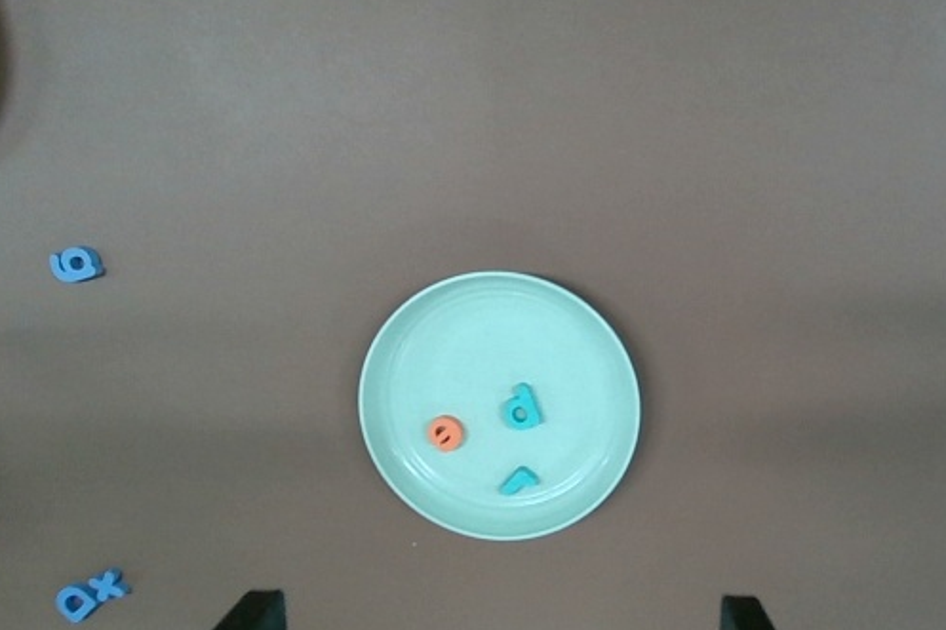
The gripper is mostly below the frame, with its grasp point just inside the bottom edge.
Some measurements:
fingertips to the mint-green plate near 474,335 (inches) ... 15
